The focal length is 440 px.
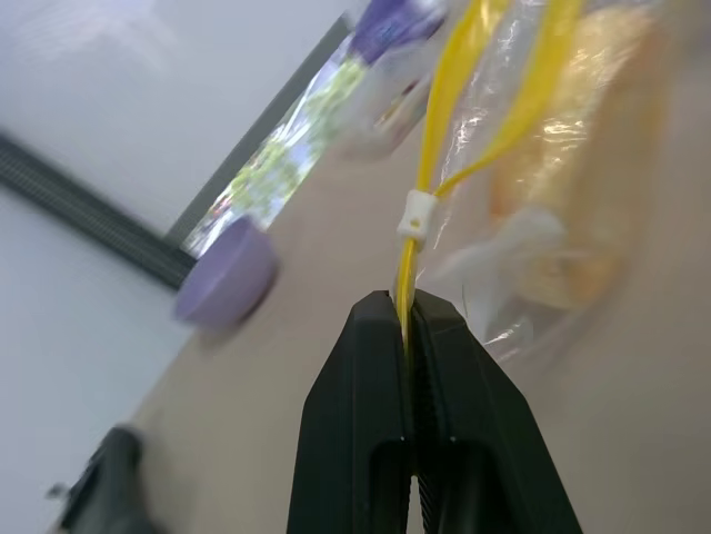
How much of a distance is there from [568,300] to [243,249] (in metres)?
0.287

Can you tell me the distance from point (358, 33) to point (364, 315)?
41.7 centimetres

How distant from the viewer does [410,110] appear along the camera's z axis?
0.391 m

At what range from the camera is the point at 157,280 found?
0.682 m

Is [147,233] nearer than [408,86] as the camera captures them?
No

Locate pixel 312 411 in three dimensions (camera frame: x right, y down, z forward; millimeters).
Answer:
(-6, 21, 65)

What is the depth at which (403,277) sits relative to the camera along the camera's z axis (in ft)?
0.289

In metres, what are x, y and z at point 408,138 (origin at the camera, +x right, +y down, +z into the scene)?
(0.044, -0.109, 0.367)

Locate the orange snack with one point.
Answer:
[579,166]

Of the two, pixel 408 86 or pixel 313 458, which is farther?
pixel 408 86

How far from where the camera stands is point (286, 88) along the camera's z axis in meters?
0.750

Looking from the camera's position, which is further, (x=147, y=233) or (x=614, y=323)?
(x=147, y=233)

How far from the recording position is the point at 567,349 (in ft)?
0.495

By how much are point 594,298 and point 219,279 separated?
1.013 feet

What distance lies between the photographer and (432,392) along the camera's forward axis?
6.5cm

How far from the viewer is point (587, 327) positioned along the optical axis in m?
0.151

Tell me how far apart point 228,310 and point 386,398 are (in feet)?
1.153

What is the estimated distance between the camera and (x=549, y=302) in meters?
0.159
